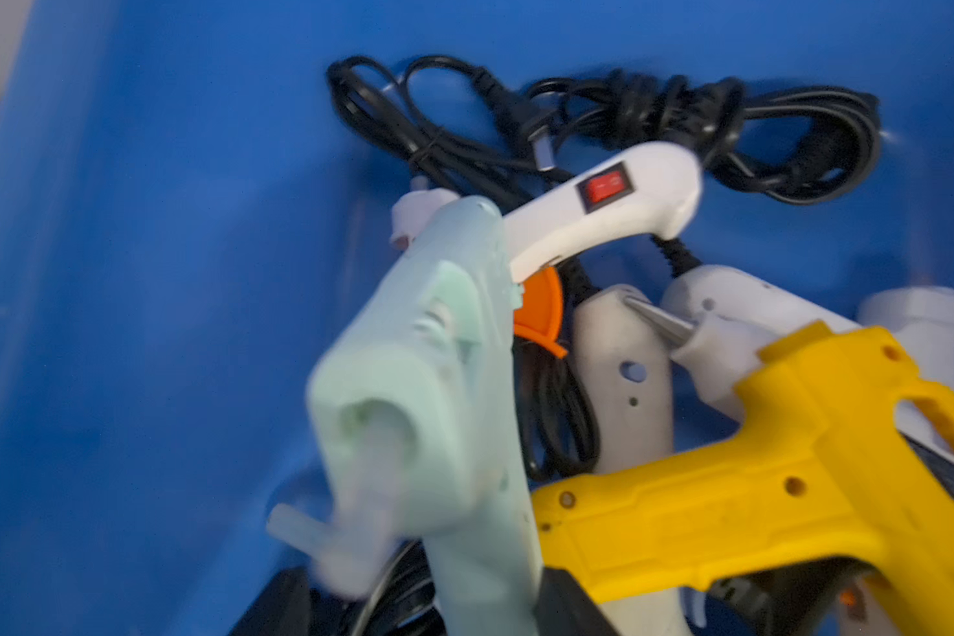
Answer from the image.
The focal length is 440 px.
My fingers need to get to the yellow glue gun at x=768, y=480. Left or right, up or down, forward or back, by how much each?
right: 95mm; up: 2mm; forward: 25mm
